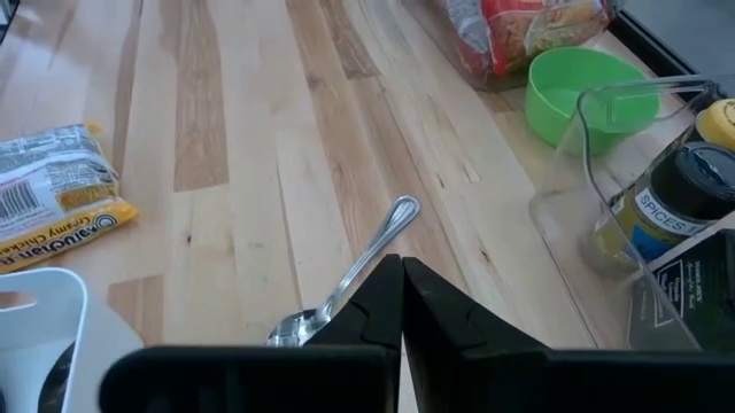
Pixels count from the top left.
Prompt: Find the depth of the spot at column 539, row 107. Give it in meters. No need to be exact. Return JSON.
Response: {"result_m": 0.35}

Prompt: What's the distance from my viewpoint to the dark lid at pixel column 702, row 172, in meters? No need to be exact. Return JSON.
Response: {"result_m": 0.21}

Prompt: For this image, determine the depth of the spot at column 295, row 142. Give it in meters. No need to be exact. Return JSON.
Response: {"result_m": 0.35}

